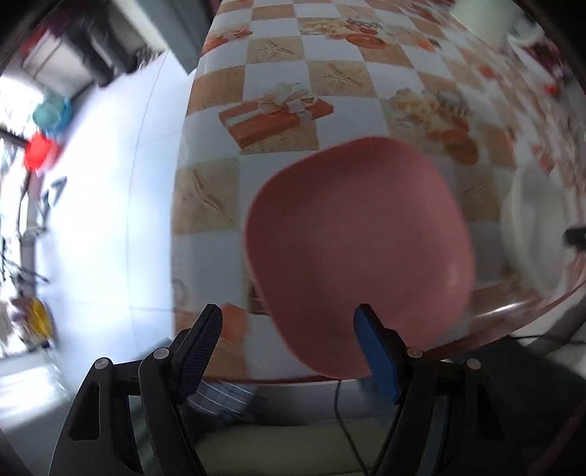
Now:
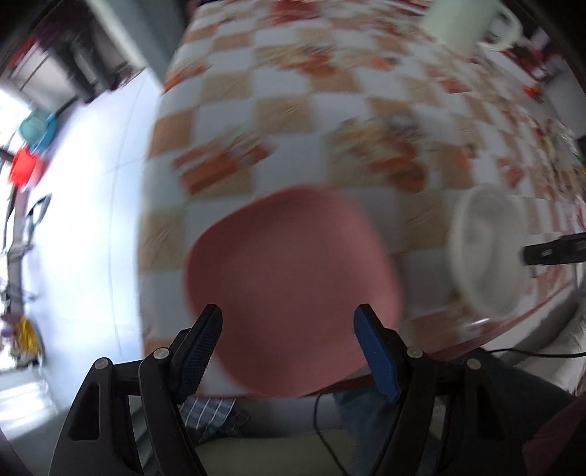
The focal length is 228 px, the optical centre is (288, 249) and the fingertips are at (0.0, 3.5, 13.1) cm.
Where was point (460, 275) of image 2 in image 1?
[517, 250]
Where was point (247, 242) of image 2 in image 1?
[314, 197]
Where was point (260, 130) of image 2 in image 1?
[314, 91]
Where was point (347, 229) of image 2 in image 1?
[424, 188]
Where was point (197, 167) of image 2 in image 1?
[249, 120]
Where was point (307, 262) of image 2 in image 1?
[380, 221]
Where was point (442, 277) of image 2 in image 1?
[496, 251]
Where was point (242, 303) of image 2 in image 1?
[307, 265]
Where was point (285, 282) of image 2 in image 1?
[356, 242]
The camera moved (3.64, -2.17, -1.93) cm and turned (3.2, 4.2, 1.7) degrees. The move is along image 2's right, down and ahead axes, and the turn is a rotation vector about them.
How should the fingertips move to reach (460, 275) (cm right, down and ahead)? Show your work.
In image 1: (517, 250)
Lens distortion: too large to triangulate
Estimated depth ≈ 15.3 cm
Right of the camera ≈ 14.7 cm
Down from the camera ≈ 2.3 cm
Offset = (right, down, depth) - fingertips = (14.7, 2.3, 15.3) - (0.0, 3.5, 13.1) = (14.7, -1.2, 2.2) cm
Between the fingers? no
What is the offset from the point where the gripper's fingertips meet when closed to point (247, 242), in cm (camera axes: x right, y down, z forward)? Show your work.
In image 1: (314, 197)
Lens distortion: small
Without the rotation = (314, 197) rotated by (-3.2, -4.2, -1.7) degrees = (296, 210)
Parallax in x = 296 - 247 = 49 px
Pixels from centre = 296 - 288 = 8 px
Depth = (focal length × move right - pixels from centre × move ahead) / parallax = (228 × 3.64 - 8 × (-1.93)) / 49 = (829.92 - (-15.44)) / 49 = 845.36 / 49 = 17.3 cm
Right of the camera = (x - centre x) × depth / focal length = (247 - 288) × 17.3 / 228 = -3.1 cm
Down from the camera = (y - centre y) × depth / focal length = (242 - 249) × 17.3 / 228 = -0.5 cm
Offset = (right, down, depth) - fingertips = (-3.1, -0.5, 17.3) - (0.0, 3.5, 13.1) = (-3.1, -4.0, 4.2) cm
Between the fingers? no
